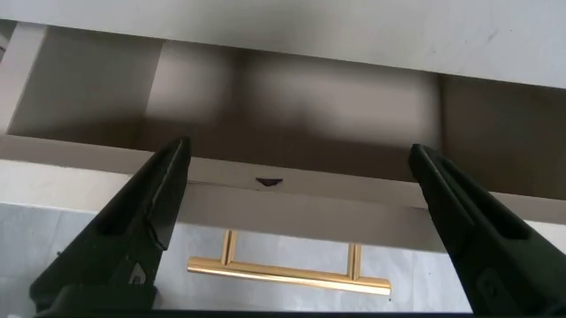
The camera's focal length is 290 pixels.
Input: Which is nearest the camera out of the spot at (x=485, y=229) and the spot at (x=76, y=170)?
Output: the spot at (x=485, y=229)
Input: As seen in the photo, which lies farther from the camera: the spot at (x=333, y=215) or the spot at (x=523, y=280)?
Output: the spot at (x=333, y=215)
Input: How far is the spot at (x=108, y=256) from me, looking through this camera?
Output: about 72 mm
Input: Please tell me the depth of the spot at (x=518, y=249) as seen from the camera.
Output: about 76 mm
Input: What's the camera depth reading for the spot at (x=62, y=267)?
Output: about 68 mm
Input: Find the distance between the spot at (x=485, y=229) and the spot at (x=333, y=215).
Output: about 60 mm
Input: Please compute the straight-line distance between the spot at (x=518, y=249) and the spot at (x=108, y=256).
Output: about 107 mm
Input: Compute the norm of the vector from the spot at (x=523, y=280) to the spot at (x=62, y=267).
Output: about 110 mm
